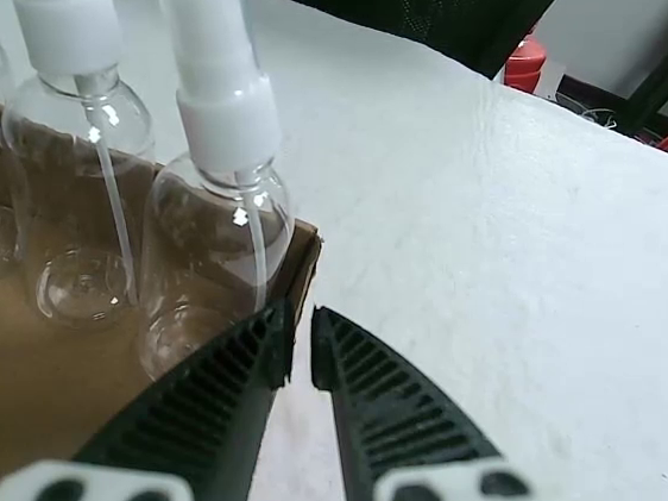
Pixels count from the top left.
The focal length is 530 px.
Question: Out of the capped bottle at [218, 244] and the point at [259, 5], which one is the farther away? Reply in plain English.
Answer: I'd go with the point at [259, 5].

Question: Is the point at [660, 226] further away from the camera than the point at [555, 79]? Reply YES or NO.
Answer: NO

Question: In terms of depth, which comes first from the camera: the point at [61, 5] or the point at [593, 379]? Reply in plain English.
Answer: It's the point at [61, 5].

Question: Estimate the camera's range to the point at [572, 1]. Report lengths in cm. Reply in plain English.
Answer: Roughly 170 centimetres.

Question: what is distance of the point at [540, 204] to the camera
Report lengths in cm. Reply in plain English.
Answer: It's 34 centimetres away.

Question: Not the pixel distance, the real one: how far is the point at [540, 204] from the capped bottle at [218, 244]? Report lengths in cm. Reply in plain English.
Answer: I'd say 26 centimetres.

